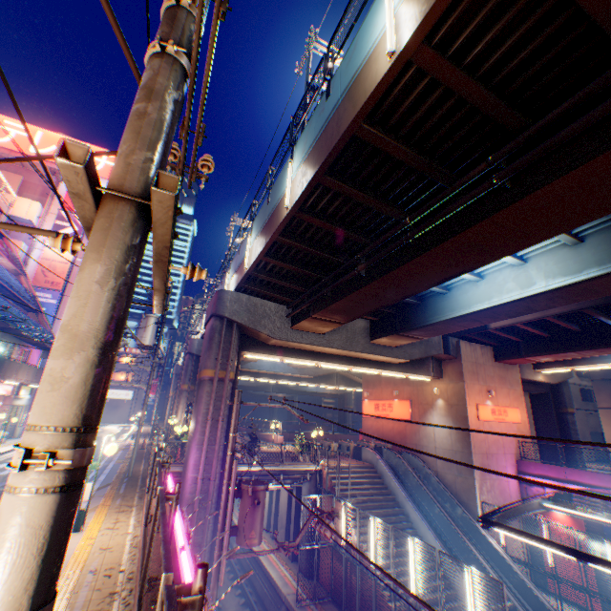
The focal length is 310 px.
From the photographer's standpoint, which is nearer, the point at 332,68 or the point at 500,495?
the point at 332,68

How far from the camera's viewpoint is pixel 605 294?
10.7 metres

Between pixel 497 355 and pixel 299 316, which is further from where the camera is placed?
pixel 497 355

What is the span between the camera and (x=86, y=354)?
1071mm

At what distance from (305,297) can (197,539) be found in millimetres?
11901

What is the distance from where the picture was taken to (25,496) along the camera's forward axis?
91 centimetres

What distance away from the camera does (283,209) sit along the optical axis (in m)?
10.4

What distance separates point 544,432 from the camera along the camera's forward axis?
91.2 ft

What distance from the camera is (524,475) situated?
2044 cm

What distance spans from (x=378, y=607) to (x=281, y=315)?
1426cm

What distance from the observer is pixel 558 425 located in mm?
27328

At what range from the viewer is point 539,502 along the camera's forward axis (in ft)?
34.8

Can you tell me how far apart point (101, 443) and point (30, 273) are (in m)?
19.4

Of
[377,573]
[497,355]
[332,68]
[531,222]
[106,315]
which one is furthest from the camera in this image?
[497,355]

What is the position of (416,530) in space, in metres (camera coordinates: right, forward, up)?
(6.31, 17.33, -12.75)

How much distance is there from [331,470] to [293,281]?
12989mm

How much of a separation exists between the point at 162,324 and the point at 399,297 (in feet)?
41.7

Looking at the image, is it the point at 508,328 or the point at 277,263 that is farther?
the point at 508,328

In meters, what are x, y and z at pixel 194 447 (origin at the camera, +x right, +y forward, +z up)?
(-5.20, 14.29, -6.63)

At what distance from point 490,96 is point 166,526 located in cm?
824

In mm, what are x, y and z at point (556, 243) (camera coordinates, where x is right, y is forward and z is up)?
(8697, 10602, 2137)

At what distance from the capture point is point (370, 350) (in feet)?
62.9

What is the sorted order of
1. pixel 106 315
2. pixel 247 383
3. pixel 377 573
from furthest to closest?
1. pixel 247 383
2. pixel 377 573
3. pixel 106 315
